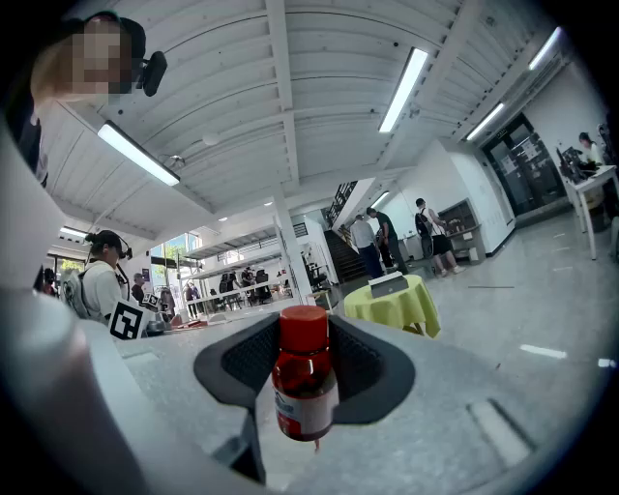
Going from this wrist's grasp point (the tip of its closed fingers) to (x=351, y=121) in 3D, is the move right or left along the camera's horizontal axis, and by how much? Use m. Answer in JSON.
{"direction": "right", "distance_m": 0.683}

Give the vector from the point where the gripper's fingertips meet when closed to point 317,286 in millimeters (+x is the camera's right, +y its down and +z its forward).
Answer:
(307, 1146, 3929)

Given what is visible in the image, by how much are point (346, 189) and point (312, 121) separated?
4138 millimetres

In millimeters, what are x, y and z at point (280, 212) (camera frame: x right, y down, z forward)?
(-538, -638, 2846)

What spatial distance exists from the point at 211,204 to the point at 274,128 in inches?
82.13

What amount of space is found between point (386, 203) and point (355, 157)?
2.97 m

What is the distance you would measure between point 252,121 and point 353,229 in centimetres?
265.2

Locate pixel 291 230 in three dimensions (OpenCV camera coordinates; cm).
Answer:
(-29.7, -26.3, 278.2)

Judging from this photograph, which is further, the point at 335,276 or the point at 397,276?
the point at 335,276

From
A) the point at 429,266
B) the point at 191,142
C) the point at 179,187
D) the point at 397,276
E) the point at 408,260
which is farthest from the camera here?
the point at 408,260

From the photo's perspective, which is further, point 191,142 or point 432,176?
point 432,176

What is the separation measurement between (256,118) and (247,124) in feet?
0.45

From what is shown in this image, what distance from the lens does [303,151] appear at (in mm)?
2225

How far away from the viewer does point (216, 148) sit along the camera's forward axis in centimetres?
159.8

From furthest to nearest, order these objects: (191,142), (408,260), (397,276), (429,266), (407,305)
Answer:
(408,260), (429,266), (191,142), (397,276), (407,305)

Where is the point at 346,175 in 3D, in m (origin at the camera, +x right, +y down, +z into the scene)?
(0.876, -1.522, 3.004)

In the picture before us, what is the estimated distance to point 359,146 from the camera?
239.4cm

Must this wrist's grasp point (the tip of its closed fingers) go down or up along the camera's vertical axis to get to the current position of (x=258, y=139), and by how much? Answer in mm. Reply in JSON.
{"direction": "up", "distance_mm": 1514}

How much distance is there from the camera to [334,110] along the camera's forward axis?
61.76 inches

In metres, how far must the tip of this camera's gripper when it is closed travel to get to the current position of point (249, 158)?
2.52

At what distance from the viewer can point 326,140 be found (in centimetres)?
210.4

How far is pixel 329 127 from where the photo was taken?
184.1cm

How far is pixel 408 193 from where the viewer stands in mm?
3735

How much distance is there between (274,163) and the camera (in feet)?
7.58

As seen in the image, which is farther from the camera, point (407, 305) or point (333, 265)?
point (333, 265)

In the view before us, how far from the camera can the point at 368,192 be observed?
4.09m

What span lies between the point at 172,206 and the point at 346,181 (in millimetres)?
3716
